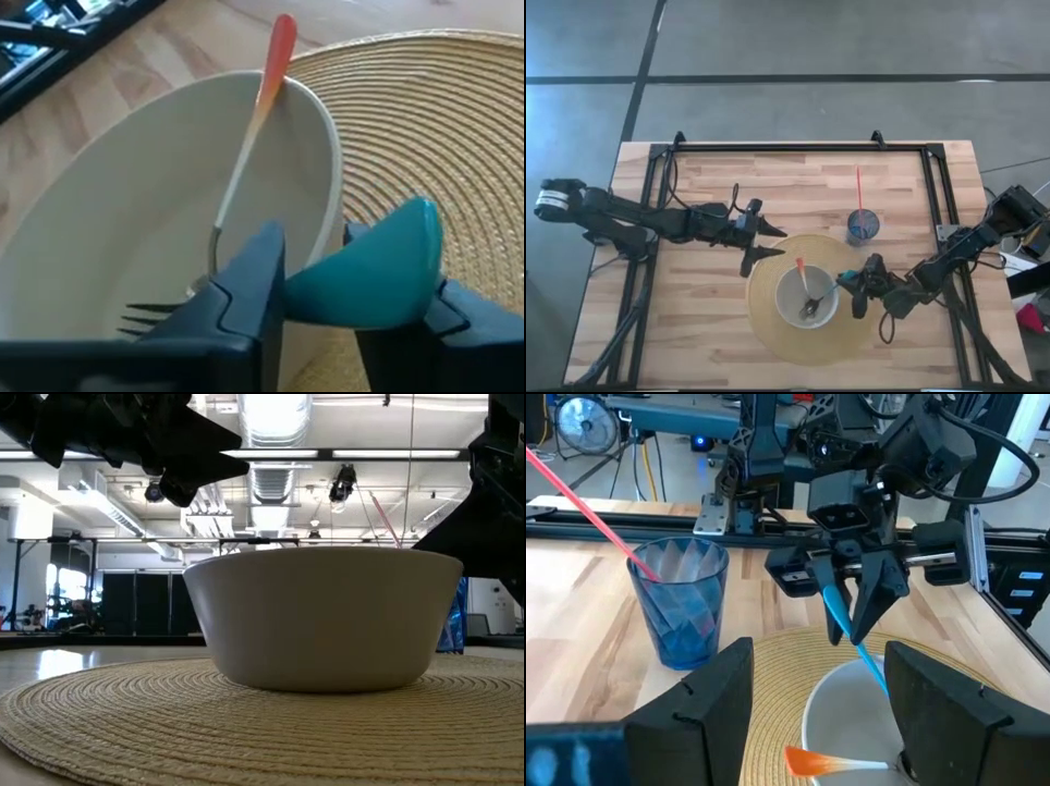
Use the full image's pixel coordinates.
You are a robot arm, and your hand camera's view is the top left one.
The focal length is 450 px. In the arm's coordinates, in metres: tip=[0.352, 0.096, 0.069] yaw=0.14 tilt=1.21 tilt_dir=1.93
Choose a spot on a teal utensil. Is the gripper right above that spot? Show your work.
Teal utensil: pixel (372, 269)
Where the gripper would land: (420, 364)
Offset right in the image ≈ 0.019 m (measured in the arm's xy plane; from this camera angle, the point appears left of the landing spot)
Offset up in the image ≈ -0.025 m (measured in the arm's xy plane; from this camera angle, the point appears above the landing spot)
Image right, in the arm's axes = (cos(yaw), sin(yaw)) = (cos(0.14), sin(0.14)) = (0.990, 0.140)
Image up, in the arm's axes = (-sin(yaw), cos(yaw)) = (-0.140, 0.990)
Move = offset right · image right + offset up · image up = 0.019 · (0.990, 0.140) + (-0.025) · (-0.140, 0.990) = (0.022, -0.022) m
New position = tip + move = (0.352, 0.096) + (0.022, -0.022) = (0.374, 0.074) m
Length of the move = √(0.022² + (-0.022)²) = 0.031 m
Lined up (within 0.02 m)? 0.031 ≥ 0.02, so no
